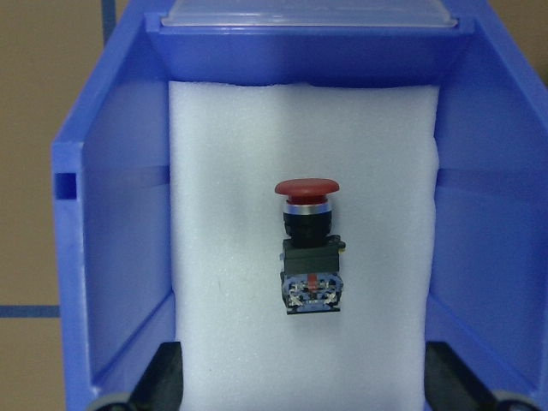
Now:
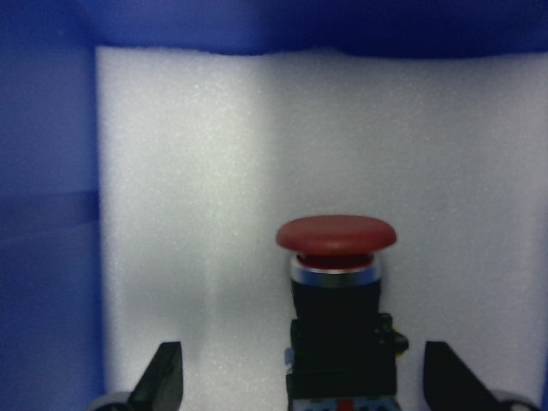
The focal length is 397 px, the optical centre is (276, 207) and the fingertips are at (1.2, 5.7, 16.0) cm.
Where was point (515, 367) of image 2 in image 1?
[412, 267]
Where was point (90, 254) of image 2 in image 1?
[166, 202]
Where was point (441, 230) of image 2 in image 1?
[369, 187]
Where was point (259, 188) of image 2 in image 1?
[263, 164]
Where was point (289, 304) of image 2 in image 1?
[282, 229]
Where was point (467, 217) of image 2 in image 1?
[383, 179]
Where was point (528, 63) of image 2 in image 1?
[418, 91]
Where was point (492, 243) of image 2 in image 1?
[398, 194]
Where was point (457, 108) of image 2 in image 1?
[377, 117]
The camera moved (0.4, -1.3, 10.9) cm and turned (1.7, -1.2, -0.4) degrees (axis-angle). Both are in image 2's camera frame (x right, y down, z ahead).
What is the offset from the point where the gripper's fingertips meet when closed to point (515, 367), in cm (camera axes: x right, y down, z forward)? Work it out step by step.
In image 1: (412, 267)
Lens distortion: small
Without the rotation = (412, 267) rotated by (-1.7, 1.2, 0.4) degrees = (422, 281)
Shift in x = 422 - 515 = -93 px
Pixels from centre = 422 - 276 = 146 px
Depth = (focal length * move right - pixels from centre * move ahead) / shift = (397 * 0.4 - 146 * 10.9) / (-93) = (158.8 - 1591.4) / (-93) = -1432.6 / (-93) = 15.4 cm
Right of the camera = (x - centre x) * depth / focal length = (515 - 276) * 15.4 / 397 = 9.3 cm
Down from the camera = (y - centre y) * depth / focal length = (367 - 207) * 15.4 / 397 = 6.2 cm
From the fingertips = (right, down, depth) - fingertips = (9.3, 6.2, 15.4) - (1.2, 5.7, 16.0) = (8.1, 0.5, -0.6) cm
Would the fingertips close on that exact spot? no
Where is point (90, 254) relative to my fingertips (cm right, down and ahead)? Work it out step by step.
In image 1: (166, 202)
Lens distortion: small
Without the rotation = (166, 202) rotated by (-1.7, 1.2, 0.4) degrees = (175, 213)
Shift in x = 175 - 90 = 85 px
Pixels from centre = 175 - 276 = -101 px
Depth = (focal length * move right - pixels from centre * move ahead) / shift = (397 * 0.4 - (-101) * 10.9) / 85 = (158.8 - (-1100.9)) / 85 = 1259.7 / 85 = 14.8 cm
Right of the camera = (x - centre x) * depth / focal length = (90 - 276) * 14.8 / 397 = -6.9 cm
Down from the camera = (y - centre y) * depth / focal length = (254 - 207) * 14.8 / 397 = 1.8 cm
From the fingertips = (right, down, depth) - fingertips = (-6.9, 1.8, 14.8) - (1.2, 5.7, 16.0) = (-8.1, -3.9, -1.2) cm
Would the fingertips close on that exact spot? no
